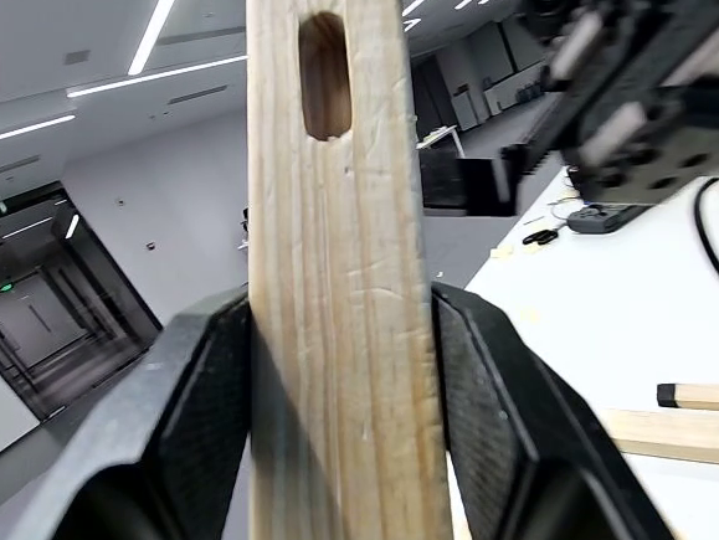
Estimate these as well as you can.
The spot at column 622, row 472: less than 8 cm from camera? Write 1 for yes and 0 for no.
1
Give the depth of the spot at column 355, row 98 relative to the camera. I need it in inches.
The depth is 3.6 in.
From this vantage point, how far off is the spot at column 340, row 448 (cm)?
Roughly 7.5 cm from the viewpoint.
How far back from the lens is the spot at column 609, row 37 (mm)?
It's about 112 mm away.
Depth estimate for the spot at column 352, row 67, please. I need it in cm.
Looks like 9.3 cm.
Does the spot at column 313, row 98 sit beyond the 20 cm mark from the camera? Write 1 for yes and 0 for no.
0
